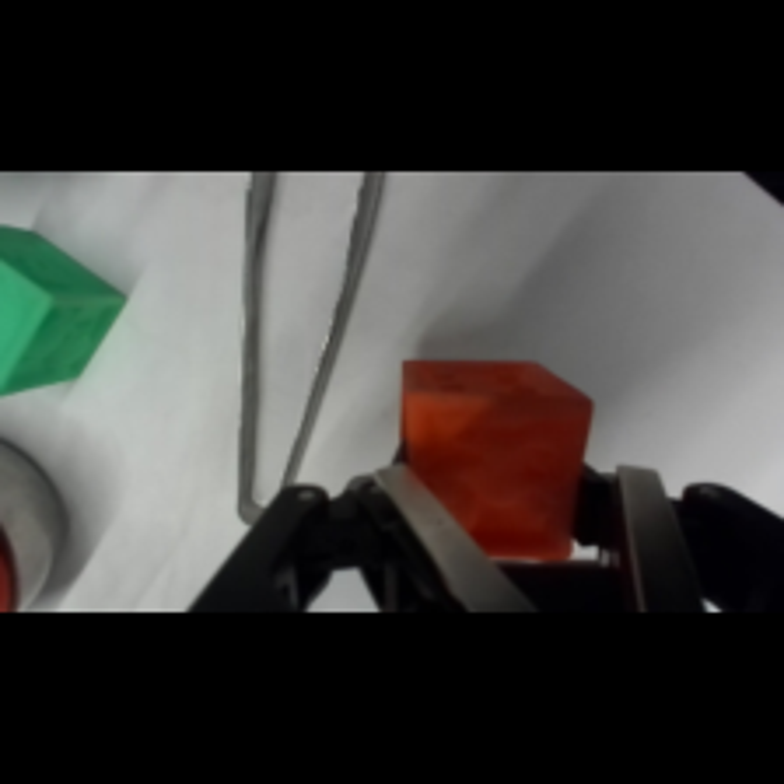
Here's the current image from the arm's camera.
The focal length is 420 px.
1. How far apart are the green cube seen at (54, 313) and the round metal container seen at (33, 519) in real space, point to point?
11.6 cm
